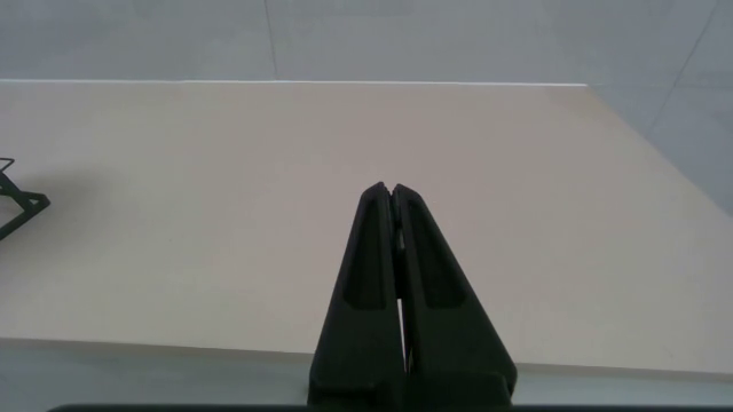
For this image, determine the depth of the surface at [376, 120].
1. 60.1 cm
2. 7.7 cm
3. 15.2 cm
4. 30.2 cm
1
For this image, determine the depth of the surface at [408, 52].
1. 71.2 cm
2. 232.3 cm
3. 128.6 cm
4. 39.4 cm
1
For this image, determine the depth of the surface at [535, 197].
1. 46.6 cm
2. 99.9 cm
3. 68.2 cm
4. 146.3 cm
1
For this image, determine the depth of the surface at [379, 37].
1. 69.8 cm
2. 35.6 cm
3. 137.0 cm
4. 18.1 cm
1
For this image, determine the depth of the surface at [212, 270].
1. 39.1 cm
2. 74.4 cm
1
For this image, determine the depth of the surface at [685, 203].
1. 45.8 cm
2. 88.8 cm
1
Q: distance between the surface at [408, 52] and the surface at [379, 37]?
1. 6.1 cm
2. 26.0 cm
3. 12.6 cm
1
Please give distance of the surface at [376, 120] from the surface at [631, 55].
1. 50.6 cm
2. 121.7 cm
3. 78.5 cm
4. 32.7 cm
1
